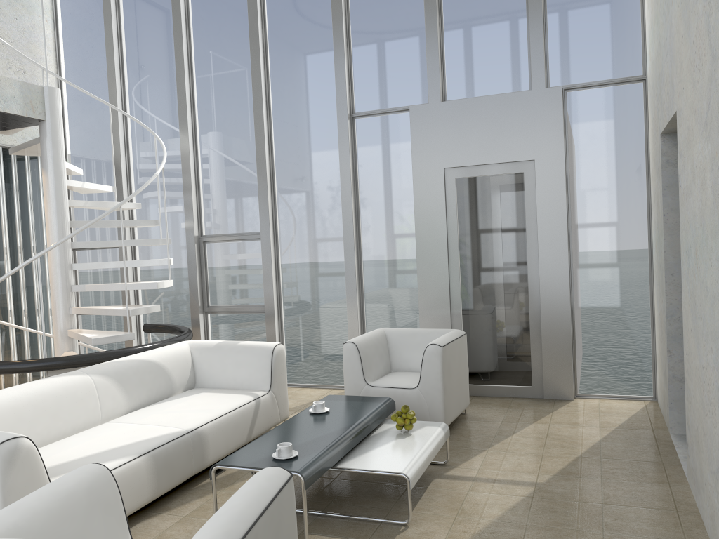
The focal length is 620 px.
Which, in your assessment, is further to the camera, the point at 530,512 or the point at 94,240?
the point at 94,240

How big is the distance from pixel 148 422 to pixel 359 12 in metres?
4.23

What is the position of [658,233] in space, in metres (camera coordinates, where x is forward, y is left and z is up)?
(4.70, -2.25, 0.27)

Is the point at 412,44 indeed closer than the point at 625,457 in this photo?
No

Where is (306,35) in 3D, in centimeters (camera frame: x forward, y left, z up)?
(621, 53, 234)

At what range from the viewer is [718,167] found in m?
2.38

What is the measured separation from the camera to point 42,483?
2.76 meters

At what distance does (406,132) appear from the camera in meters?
5.91

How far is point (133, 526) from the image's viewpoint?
332 centimetres

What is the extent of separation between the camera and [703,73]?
2617 millimetres

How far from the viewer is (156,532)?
128 inches

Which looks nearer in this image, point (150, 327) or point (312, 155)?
point (312, 155)

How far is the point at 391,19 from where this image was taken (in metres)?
5.90

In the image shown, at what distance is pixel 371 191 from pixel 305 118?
102 cm

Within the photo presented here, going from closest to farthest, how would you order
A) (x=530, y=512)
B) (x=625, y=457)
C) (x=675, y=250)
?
(x=530, y=512)
(x=625, y=457)
(x=675, y=250)

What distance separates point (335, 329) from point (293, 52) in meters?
2.82

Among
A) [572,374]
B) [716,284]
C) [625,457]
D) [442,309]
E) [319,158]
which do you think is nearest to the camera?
[716,284]

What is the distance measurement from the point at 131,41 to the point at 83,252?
2.49 meters

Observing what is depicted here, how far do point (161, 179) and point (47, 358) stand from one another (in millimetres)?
2772

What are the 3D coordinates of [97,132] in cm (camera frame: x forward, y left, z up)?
(720, 303, 159)

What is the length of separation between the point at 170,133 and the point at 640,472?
558 centimetres

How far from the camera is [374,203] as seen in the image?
239 inches

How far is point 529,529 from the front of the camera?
3064 mm
